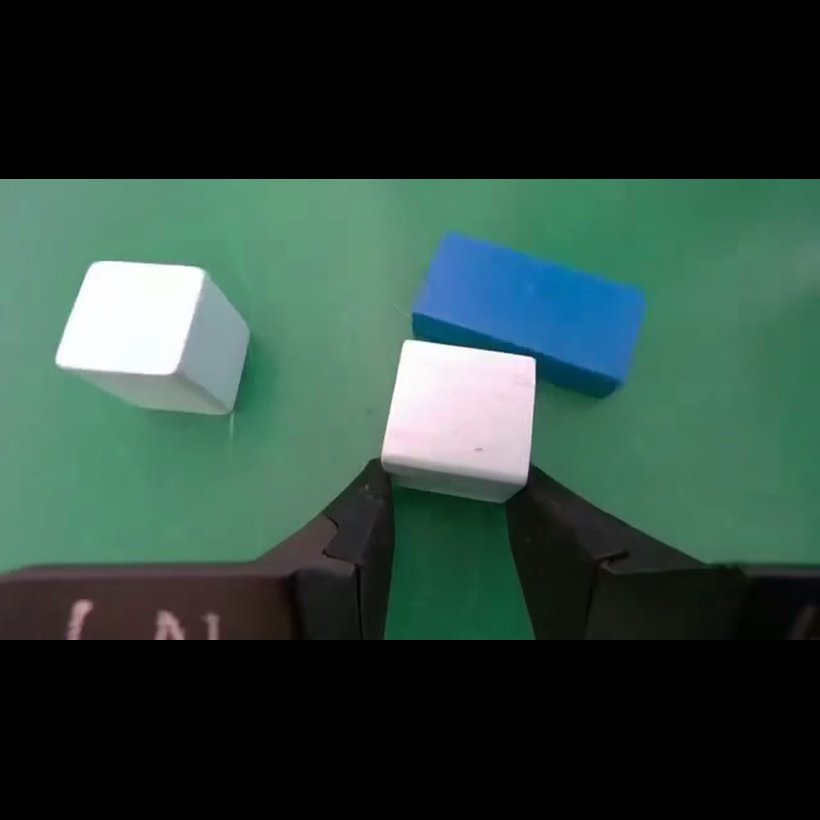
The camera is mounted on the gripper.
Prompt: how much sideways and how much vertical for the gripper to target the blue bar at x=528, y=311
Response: Right 21 mm and up 43 mm

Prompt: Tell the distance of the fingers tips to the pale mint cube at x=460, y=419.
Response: About 26 mm

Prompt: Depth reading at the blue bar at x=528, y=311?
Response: About 112 mm

